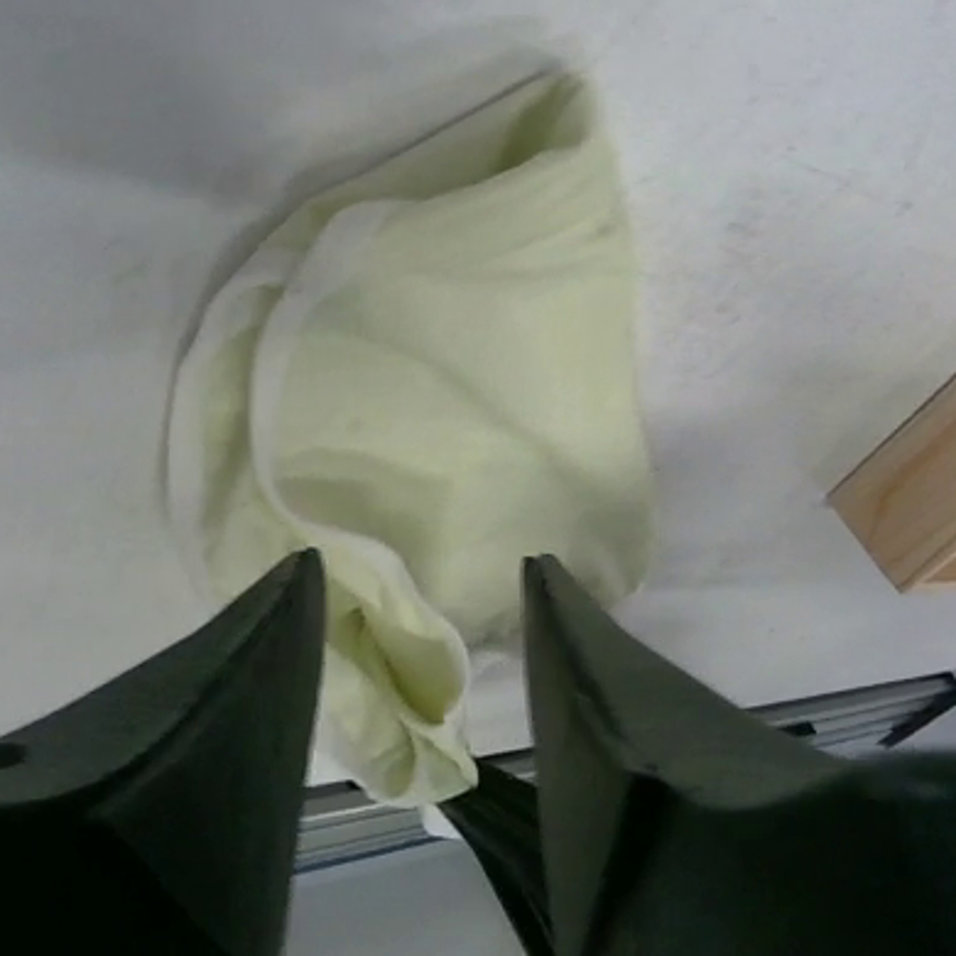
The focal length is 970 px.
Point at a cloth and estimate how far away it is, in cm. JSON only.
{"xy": [405, 386], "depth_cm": 21.7}
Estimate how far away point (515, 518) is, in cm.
28.6
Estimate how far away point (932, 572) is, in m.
0.360
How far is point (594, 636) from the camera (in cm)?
10.6
